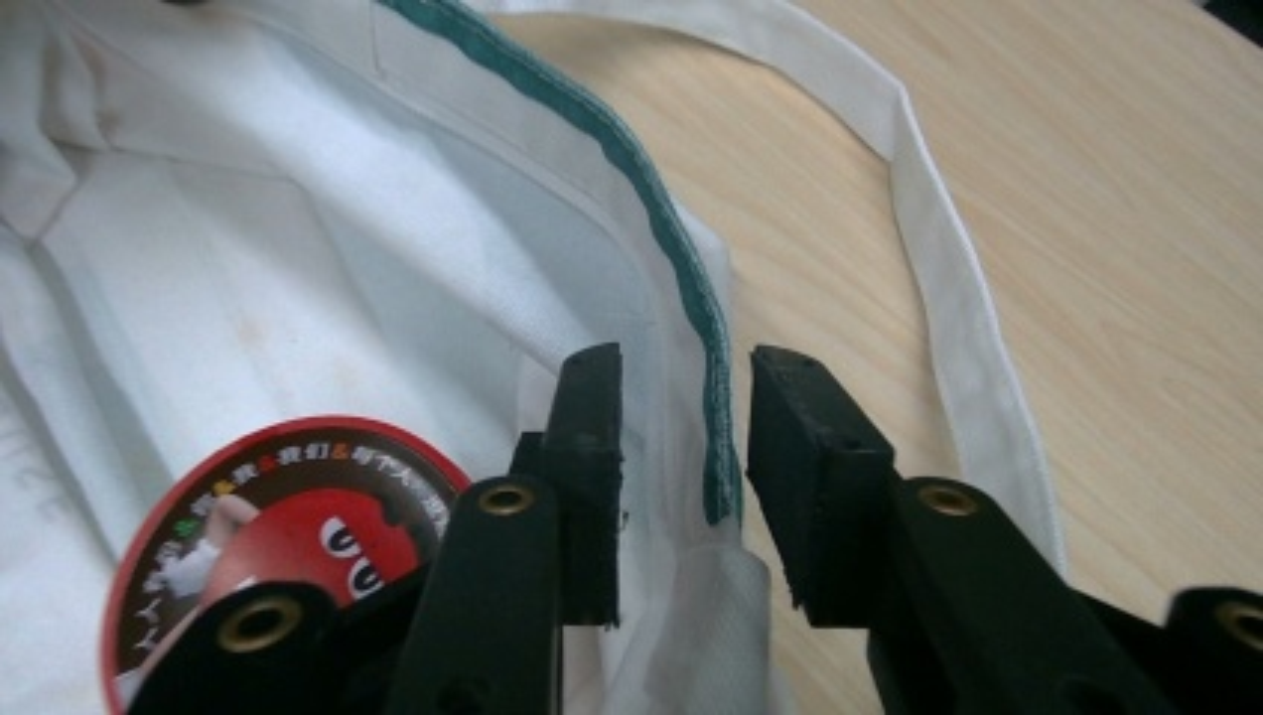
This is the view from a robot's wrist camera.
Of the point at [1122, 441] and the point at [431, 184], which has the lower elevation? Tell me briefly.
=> It's the point at [1122, 441].
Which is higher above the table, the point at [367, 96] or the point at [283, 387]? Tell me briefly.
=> It's the point at [367, 96].
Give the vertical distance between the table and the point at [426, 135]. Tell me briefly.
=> Its height is 6.0 cm.
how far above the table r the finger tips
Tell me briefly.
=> The drop is 9.0 cm.
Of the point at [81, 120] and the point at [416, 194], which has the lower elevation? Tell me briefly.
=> The point at [81, 120] is lower.
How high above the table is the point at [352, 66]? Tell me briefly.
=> Its height is 6.5 cm.
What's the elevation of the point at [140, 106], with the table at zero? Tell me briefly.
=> It's 2.3 cm up.
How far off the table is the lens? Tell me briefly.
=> It's 19.7 cm up.
